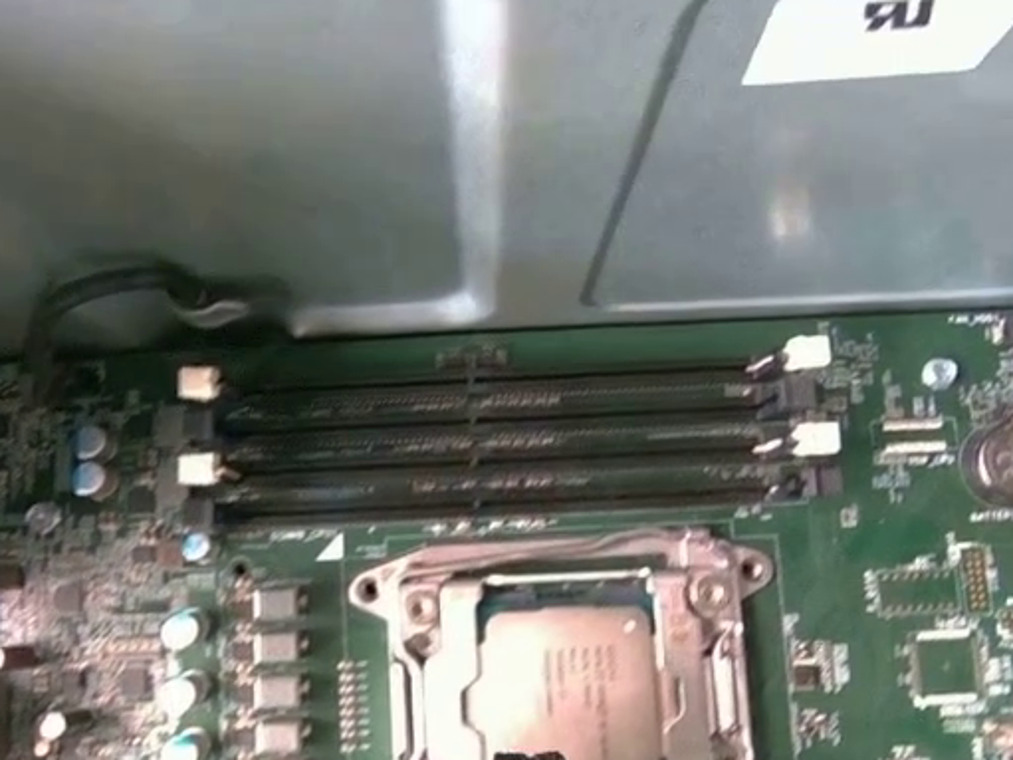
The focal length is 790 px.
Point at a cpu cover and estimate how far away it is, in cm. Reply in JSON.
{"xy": [724, 669], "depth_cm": 18.4}
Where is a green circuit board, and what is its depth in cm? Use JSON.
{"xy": [952, 669], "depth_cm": 18.9}
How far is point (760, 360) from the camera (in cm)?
19.3
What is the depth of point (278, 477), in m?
0.193
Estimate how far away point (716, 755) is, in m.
0.183
